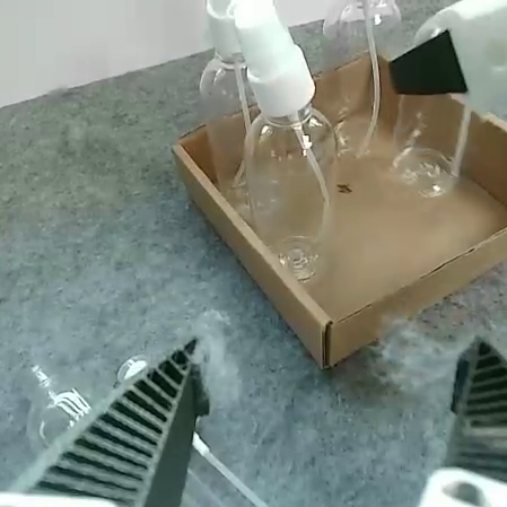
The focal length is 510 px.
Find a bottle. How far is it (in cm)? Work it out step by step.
Location: (291, 143)
Opposite edges: (245, 142), (334, 136)
Apparent span = √((334 - 245)² + (142 - 136)²) = 89 px
Physical span ≈ 3.8 cm
Distance from the camera = focal length × physical span / apparent span = 510 × 3.8 / 89 = 21.8 cm
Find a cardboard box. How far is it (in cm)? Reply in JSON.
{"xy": [407, 248], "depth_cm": 28.1}
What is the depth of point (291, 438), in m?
0.23
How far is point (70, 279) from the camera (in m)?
0.30
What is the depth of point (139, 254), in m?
0.31
